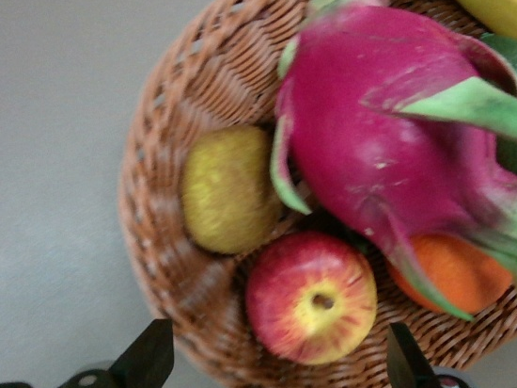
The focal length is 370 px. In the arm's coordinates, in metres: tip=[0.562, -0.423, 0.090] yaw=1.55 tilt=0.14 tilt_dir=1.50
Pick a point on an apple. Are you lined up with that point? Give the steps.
Apple: pixel (312, 297)
Going straight down, the gripper lands at: (278, 327)
Error right in the picture ≈ 0.018 m
Error up in the picture ≈ 0.013 m
Picture right, in the arm's axes = (cos(yaw), sin(yaw)) = (cos(1.55), sin(1.55)) = (0.021, 1.000)
Picture up, in the arm's axes = (-sin(yaw), cos(yaw)) = (-1.000, 0.021)
Move = error right · picture right + error up · picture up = 0.018 · (0.021, 1.000) + 0.013 · (-1.000, 0.021) = (-0.013, 0.018) m
New position = tip + move = (0.562, -0.423) + (-0.013, 0.018) = (0.549, -0.405) m
Length of the move = √((-0.013)² + 0.018²) = 0.022 m
Lined up (within 0.02 m)? 0.022 ≥ 0.02, so no
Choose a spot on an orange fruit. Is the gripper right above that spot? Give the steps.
Orange fruit: pixel (451, 272)
Going straight down, the gripper lands at: (278, 327)
Error right in the picture ≈ 0.093 m
Error up in the picture ≈ 0.022 m
Picture right, in the arm's axes = (cos(yaw), sin(yaw)) = (cos(1.55), sin(1.55)) = (0.021, 1.000)
Picture up, in the arm's axes = (-sin(yaw), cos(yaw)) = (-1.000, 0.021)
Move = error right · picture right + error up · picture up = 0.093 · (0.021, 1.000) + 0.022 · (-1.000, 0.021) = (-0.020, 0.093) m
New position = tip + move = (0.562, -0.423) + (-0.020, 0.093) = (0.542, -0.330) m
Length of the move = √((-0.020)² + 0.093²) = 0.095 m
Lined up (within 0.02 m)? 0.095 ≥ 0.02, so no
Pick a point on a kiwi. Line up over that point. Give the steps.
Kiwi: pixel (226, 191)
Going straight down, the gripper lands at: (278, 327)
Error right in the picture ≈ -0.022 m
Error up in the picture ≈ 0.068 m
Picture right, in the arm's axes = (cos(yaw), sin(yaw)) = (cos(1.55), sin(1.55)) = (0.021, 1.000)
Picture up, in the arm's axes = (-sin(yaw), cos(yaw)) = (-1.000, 0.021)
Move = error right · picture right + error up · picture up = -0.022 · (0.021, 1.000) + 0.068 · (-1.000, 0.021) = (-0.068, -0.021) m
New position = tip + move = (0.562, -0.423) + (-0.068, -0.021) = (0.494, -0.444) m
Length of the move = √((-0.068)² + (-0.021)²) = 0.071 m
Lined up before moving (within 0.02 m)? 0.071 ≥ 0.02, so no
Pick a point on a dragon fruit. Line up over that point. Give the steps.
Dragon fruit: pixel (395, 155)
Going straight down, the gripper lands at: (278, 327)
Error right in the picture ≈ 0.046 m
Error up in the picture ≈ 0.082 m
Picture right, in the arm's axes = (cos(yaw), sin(yaw)) = (cos(1.55), sin(1.55)) = (0.021, 1.000)
Picture up, in the arm's axes = (-sin(yaw), cos(yaw)) = (-1.000, 0.021)
Move = error right · picture right + error up · picture up = 0.046 · (0.021, 1.000) + 0.082 · (-1.000, 0.021) = (-0.081, 0.048) m
New position = tip + move = (0.562, -0.423) + (-0.081, 0.048) = (0.481, -0.375) m
Length of the move = √((-0.081)² + 0.048²) = 0.094 m
Lined up before moving (within 0.02 m)? 0.094 ≥ 0.02, so no
